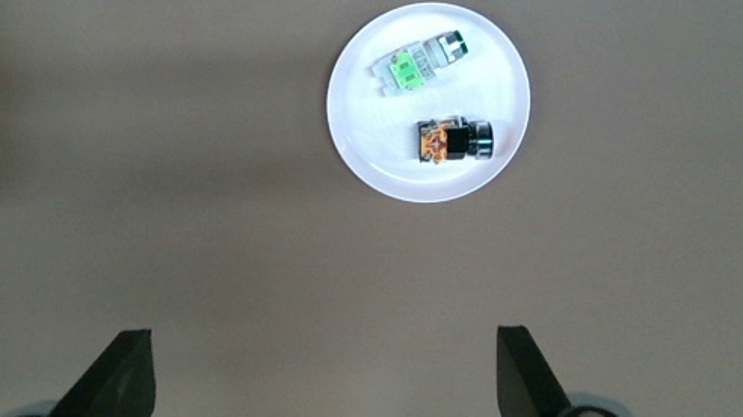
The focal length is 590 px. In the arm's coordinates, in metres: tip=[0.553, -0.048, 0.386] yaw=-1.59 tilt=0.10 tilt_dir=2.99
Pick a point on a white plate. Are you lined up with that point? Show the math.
White plate: at (485, 86)
Spot straight below the gripper: (352, 103)
Error right in the image ≈ 0.122 m
Error up in the image ≈ 0.014 m
Image right, in the arm's axes = (cos(yaw), sin(yaw)) = (cos(-1.59), sin(-1.59)) = (-0.019, -1.000)
Image up, in the arm's axes = (-sin(yaw), cos(yaw)) = (1.000, -0.019)
Move = error right × image right + error up × image up = 0.122 × (-0.019, -1.000) + 0.014 × (1.000, -0.019) = (0.012, -0.122) m
New position = tip + move = (0.553, -0.048) + (0.012, -0.122) = (0.565, -0.170) m
Distance to move = √(0.012² + (-0.122)²) = 0.123 m
Lined up (within 0.02 m)? 0.123 ≥ 0.02, so no
